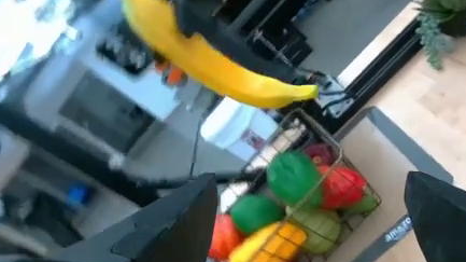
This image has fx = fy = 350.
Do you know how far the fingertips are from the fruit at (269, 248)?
about 15.1 in

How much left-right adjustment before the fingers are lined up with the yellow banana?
1.9 in left

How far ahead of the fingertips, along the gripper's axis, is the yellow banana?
about 9.0 in

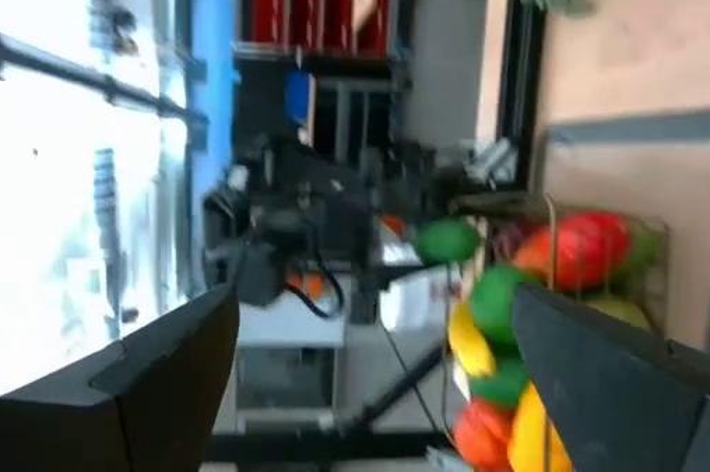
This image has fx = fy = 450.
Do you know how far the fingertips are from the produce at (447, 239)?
about 15.4 in

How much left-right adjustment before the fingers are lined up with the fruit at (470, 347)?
4.5 in right

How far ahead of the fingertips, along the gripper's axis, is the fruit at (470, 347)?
about 9.5 in

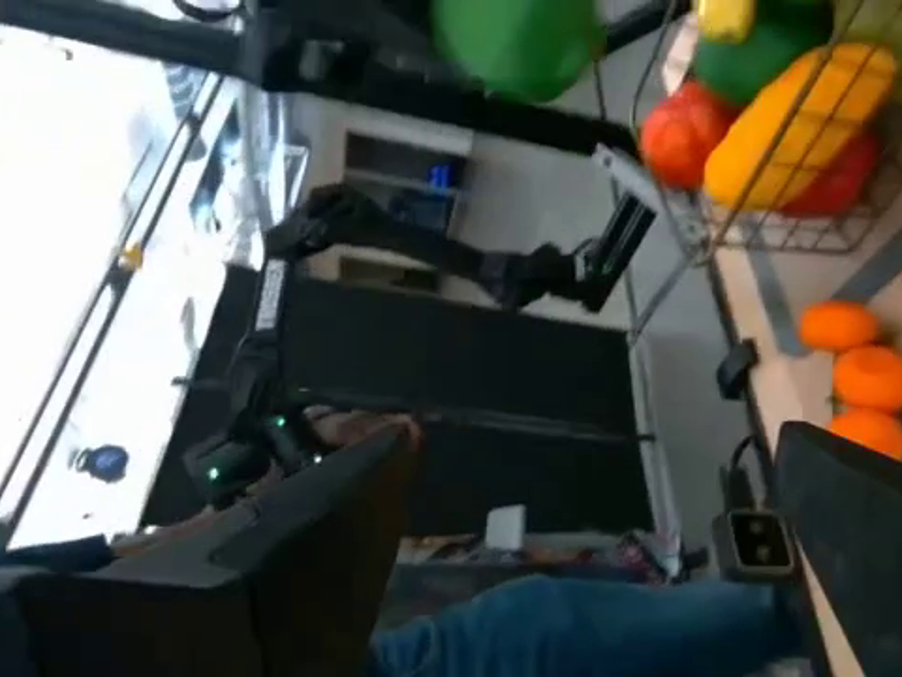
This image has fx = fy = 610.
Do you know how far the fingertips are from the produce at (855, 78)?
about 11.5 in

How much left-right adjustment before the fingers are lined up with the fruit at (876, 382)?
7.2 in right

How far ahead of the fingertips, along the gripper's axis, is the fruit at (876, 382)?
about 8.6 in

